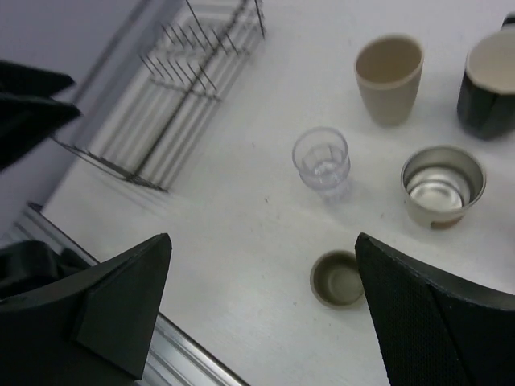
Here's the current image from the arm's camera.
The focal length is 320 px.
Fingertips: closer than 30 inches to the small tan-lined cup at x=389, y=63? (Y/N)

Y

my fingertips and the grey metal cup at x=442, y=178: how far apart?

32.4 centimeters

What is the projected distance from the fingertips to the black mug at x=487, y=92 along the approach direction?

20.1 centimeters

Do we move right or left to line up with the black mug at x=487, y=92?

Right

